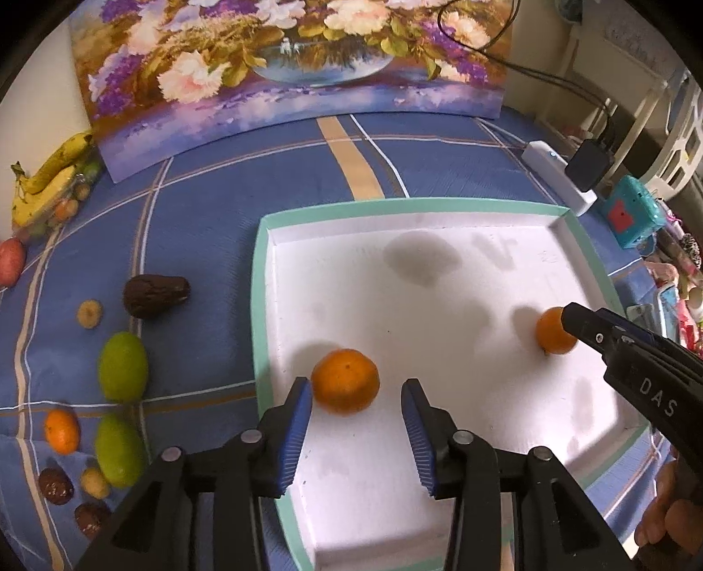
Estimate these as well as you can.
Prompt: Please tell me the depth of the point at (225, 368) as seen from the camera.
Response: 156 mm.

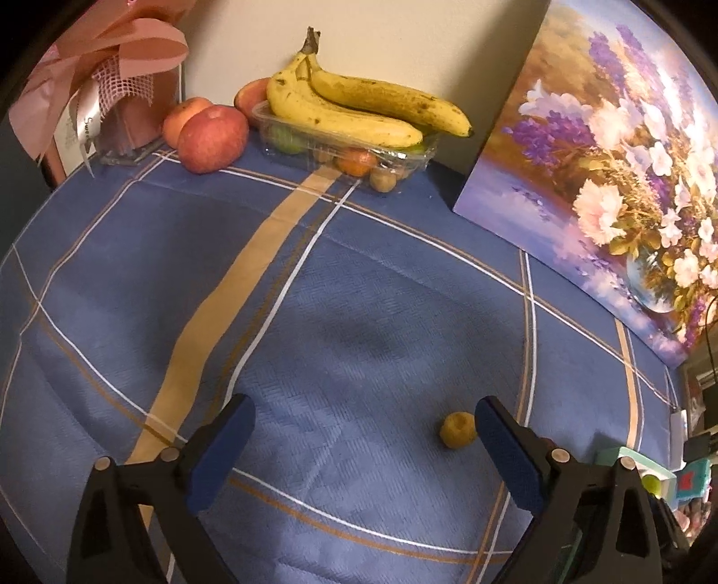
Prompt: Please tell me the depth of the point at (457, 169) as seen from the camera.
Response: 311 mm.

